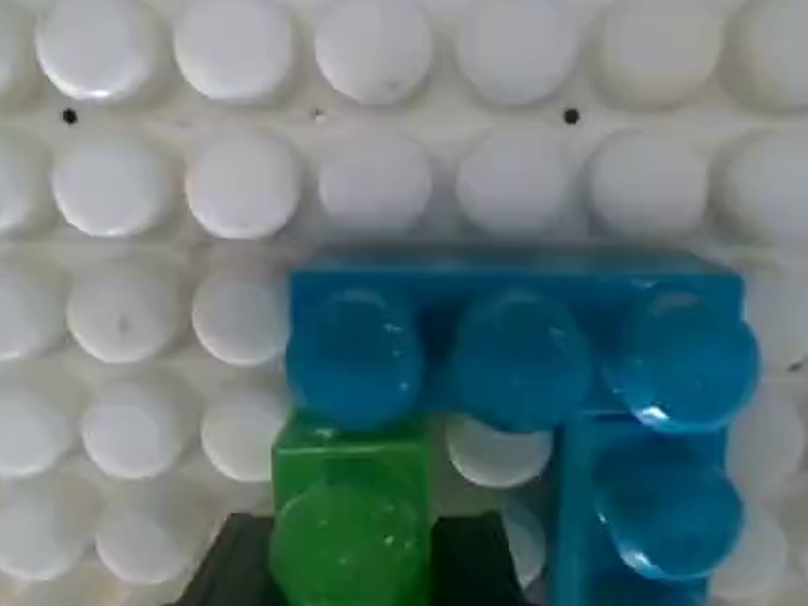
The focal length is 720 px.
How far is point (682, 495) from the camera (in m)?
0.143
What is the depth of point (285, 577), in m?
0.116
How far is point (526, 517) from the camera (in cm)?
19.0
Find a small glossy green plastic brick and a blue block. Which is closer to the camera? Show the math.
Small glossy green plastic brick: at (350, 562), depth ≈ 11.5 cm
Blue block: at (519, 341), depth ≈ 13.9 cm
Depths: 11.5 < 13.9
Closer to the camera: small glossy green plastic brick
